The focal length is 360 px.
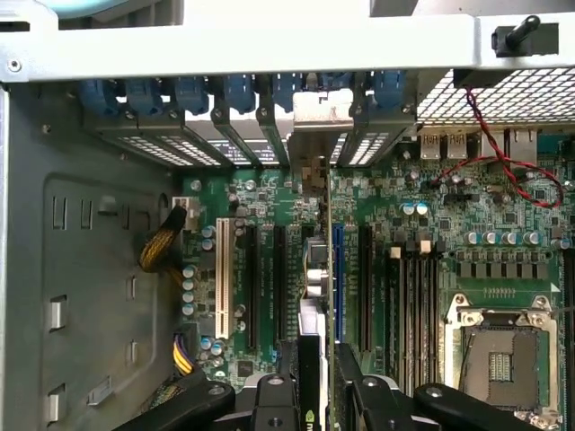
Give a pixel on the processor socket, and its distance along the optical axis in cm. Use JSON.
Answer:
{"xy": [499, 359], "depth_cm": 24.7}

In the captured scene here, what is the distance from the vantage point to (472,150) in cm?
24.4

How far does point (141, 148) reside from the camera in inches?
7.82

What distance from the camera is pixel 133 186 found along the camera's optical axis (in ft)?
0.695

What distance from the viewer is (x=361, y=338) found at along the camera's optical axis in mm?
251

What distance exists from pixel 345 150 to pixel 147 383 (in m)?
0.194

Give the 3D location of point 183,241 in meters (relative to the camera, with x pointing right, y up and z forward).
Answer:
(-0.078, -0.017, 0.267)

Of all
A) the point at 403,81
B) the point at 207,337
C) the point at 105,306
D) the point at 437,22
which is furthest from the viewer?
the point at 207,337

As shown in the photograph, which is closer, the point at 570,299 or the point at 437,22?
the point at 437,22

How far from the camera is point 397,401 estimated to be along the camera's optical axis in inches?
3.57

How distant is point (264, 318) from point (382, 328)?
0.086 metres

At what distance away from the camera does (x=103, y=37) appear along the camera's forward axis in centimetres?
11.6

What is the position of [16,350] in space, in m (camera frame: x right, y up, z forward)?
(-0.099, -0.048, 0.128)

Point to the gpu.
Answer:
(315, 268)

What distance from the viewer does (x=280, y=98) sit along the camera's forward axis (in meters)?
0.144

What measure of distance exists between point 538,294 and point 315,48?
24.3 centimetres

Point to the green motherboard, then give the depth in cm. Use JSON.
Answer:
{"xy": [449, 224], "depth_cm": 25.4}

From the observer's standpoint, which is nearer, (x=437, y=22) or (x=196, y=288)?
(x=437, y=22)

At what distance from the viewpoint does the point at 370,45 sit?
0.110 metres

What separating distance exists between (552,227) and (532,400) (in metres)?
0.122
